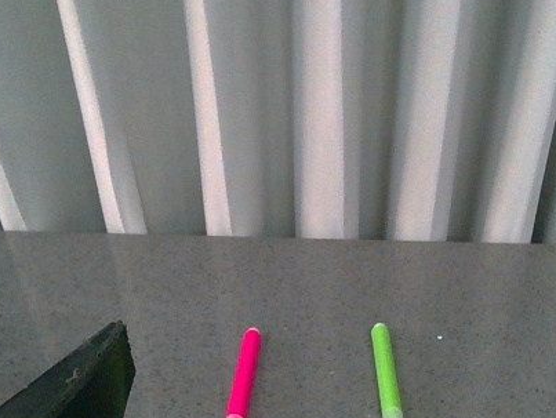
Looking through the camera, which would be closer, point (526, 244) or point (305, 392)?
point (305, 392)

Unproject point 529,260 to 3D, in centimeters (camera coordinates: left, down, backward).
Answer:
(-28.4, 5.8, -60.5)

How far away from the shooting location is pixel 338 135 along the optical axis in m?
0.587

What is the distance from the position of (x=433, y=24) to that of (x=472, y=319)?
285 millimetres

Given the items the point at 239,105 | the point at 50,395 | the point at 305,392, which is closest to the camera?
the point at 50,395

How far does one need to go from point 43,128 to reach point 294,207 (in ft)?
1.013

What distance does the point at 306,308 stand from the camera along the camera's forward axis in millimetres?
540

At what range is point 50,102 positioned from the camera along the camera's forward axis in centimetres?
63.9

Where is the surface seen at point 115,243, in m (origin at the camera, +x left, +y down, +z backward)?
(0.191, 0.041, -0.657)

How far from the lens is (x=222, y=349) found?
1.612 feet

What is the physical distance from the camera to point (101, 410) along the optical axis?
0.087 m

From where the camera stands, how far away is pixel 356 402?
0.429 meters

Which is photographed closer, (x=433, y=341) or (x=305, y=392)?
(x=305, y=392)

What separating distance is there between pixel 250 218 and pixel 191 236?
75 mm

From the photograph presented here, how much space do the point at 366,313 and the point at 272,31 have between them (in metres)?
0.309

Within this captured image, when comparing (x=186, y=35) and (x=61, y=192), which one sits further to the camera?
(x=61, y=192)

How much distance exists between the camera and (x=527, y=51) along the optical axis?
530 millimetres

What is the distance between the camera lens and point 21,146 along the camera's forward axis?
2.108ft

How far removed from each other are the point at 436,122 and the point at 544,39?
0.413 ft

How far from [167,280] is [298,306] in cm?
14.7

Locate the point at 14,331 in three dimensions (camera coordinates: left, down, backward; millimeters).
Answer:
(247, 116, -523)

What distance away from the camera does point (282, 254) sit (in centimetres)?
62.9

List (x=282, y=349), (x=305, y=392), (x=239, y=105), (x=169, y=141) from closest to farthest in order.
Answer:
(x=305, y=392)
(x=282, y=349)
(x=239, y=105)
(x=169, y=141)
